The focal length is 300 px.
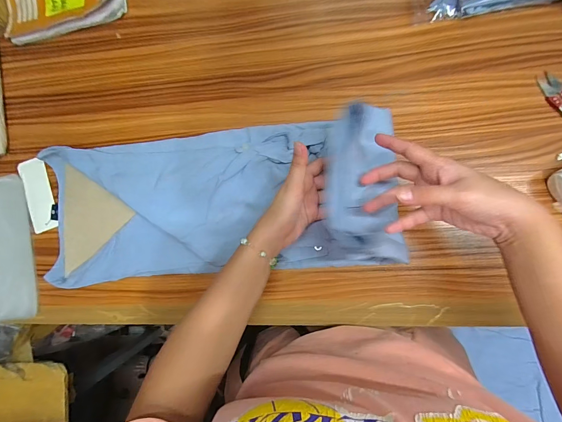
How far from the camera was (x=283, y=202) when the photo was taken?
34.0 centimetres

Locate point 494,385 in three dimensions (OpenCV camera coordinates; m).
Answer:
(0.514, 0.423, 0.729)

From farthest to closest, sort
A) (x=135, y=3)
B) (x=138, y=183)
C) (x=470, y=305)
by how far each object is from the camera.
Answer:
(x=135, y=3), (x=138, y=183), (x=470, y=305)

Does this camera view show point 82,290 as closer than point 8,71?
Yes

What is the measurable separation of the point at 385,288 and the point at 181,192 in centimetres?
32.1

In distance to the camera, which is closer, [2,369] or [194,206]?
[194,206]

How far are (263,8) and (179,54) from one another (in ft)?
0.490

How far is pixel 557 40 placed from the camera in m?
0.410

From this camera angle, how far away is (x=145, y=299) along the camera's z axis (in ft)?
1.520

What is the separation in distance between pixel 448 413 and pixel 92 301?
490 mm

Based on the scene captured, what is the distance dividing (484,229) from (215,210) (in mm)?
322

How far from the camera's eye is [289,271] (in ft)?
1.422

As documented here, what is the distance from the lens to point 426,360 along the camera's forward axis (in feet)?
1.023

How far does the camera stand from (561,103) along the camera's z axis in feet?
1.323

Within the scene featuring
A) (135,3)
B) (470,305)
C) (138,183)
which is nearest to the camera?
(470,305)

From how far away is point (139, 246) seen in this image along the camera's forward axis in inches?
17.50

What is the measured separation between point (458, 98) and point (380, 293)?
0.959ft

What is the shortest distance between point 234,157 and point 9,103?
41.2 cm

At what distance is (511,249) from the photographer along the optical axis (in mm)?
289

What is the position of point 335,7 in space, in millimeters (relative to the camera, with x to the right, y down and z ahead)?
(82, -307, 465)

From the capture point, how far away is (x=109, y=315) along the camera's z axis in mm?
468

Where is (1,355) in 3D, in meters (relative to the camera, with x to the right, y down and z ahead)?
(-0.489, 0.253, 0.518)
